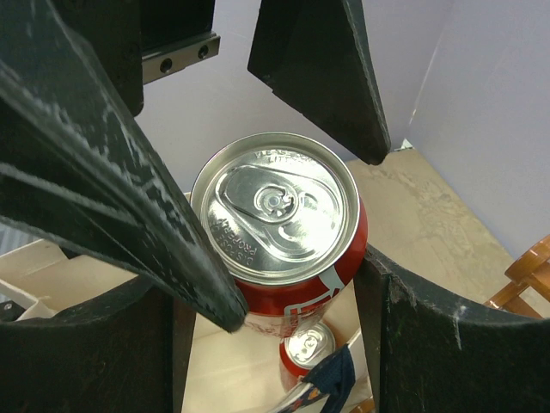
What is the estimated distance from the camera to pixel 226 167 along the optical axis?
0.115 meters

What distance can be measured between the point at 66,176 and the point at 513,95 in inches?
24.53

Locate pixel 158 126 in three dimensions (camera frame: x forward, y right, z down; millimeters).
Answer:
(579, -210, -146)

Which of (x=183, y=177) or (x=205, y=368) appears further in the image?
(x=183, y=177)

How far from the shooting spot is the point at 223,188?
0.365ft

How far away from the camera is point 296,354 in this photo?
355 millimetres

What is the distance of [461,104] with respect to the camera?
0.614 meters

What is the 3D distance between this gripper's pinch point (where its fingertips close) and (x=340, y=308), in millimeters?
213

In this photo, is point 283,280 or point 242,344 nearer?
point 283,280

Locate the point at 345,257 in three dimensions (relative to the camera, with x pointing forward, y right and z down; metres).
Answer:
(0.107, 0.021, 0.015)

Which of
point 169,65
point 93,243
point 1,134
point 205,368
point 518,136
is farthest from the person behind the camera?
point 518,136

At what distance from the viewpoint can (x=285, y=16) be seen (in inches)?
5.20

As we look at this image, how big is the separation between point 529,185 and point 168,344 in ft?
1.970

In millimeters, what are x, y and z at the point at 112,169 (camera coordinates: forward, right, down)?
(61, -31, -8)

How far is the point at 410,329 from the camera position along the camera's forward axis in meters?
0.081

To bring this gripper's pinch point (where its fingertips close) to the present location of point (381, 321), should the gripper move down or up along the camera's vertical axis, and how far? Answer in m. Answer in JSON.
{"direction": "down", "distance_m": 0.018}

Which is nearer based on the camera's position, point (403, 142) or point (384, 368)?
point (384, 368)

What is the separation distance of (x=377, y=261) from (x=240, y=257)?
0.047 metres

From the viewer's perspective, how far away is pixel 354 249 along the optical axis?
0.360 ft

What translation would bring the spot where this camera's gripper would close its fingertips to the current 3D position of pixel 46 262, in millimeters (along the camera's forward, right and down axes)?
(141, -202, 29)

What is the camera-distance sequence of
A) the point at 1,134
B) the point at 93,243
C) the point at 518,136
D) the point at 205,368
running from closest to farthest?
the point at 1,134 < the point at 93,243 < the point at 205,368 < the point at 518,136

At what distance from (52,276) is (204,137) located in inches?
15.08

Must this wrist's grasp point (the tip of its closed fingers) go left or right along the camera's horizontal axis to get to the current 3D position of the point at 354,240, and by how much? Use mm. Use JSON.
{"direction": "right", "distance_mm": 25}

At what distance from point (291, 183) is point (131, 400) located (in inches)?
2.90

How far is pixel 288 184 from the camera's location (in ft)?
0.365

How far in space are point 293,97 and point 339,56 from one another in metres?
0.030

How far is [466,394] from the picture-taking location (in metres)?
0.062
